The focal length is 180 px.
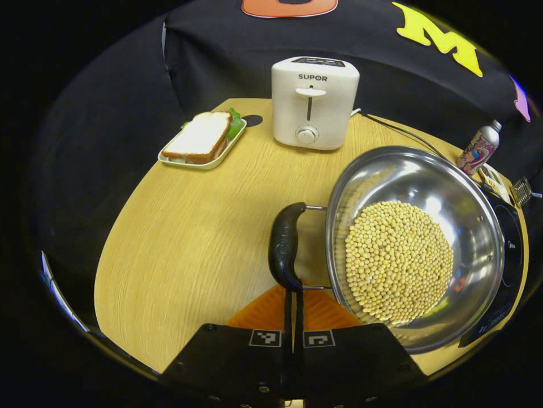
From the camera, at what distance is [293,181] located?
0.247 metres

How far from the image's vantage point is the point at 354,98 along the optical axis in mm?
191

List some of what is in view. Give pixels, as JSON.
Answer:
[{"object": "induction cooktop", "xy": [507, 255]}]

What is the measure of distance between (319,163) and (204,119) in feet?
0.761

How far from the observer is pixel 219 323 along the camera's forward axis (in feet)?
0.482

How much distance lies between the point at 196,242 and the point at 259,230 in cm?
8.0

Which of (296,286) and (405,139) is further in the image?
(405,139)

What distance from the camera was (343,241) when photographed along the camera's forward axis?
182 mm

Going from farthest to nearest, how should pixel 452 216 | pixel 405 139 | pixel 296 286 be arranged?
1. pixel 405 139
2. pixel 452 216
3. pixel 296 286

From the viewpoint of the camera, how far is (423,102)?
32.4cm

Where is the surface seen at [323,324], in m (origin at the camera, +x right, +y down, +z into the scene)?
(0.025, 0.074, 0.074)

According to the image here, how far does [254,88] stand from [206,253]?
560mm

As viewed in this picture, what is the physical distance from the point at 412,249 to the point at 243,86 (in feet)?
2.140

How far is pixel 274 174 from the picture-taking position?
25.7 cm

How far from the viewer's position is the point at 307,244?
195 mm

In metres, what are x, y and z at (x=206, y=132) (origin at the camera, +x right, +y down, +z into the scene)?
(-0.112, -0.132, 0.266)

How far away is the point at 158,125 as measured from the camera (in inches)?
21.17

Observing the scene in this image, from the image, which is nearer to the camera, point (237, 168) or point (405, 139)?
point (237, 168)
